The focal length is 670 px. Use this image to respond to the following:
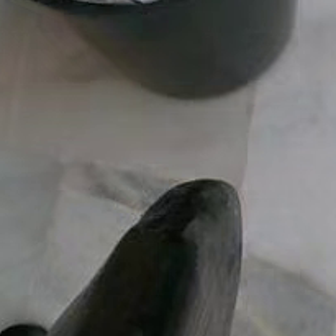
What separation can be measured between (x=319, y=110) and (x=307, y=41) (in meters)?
0.084

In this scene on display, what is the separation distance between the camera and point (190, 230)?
3.01 inches

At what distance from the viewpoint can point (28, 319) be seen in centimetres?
77.1

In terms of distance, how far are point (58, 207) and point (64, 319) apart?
0.729 m

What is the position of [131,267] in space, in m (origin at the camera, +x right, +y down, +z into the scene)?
(-0.004, 0.010, 0.072)

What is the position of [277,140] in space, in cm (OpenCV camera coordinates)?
(12.3, -3.1, 74.0)

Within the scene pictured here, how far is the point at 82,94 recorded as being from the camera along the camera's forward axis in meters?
0.810

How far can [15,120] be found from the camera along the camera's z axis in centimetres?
82.5

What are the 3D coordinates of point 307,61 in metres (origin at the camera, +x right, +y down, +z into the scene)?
(0.159, -0.122, 0.747)

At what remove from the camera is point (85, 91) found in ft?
2.659

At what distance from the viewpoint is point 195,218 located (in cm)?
8.0

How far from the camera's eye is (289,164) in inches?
28.79

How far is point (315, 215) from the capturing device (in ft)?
2.337

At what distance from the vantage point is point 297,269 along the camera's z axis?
2.316 ft
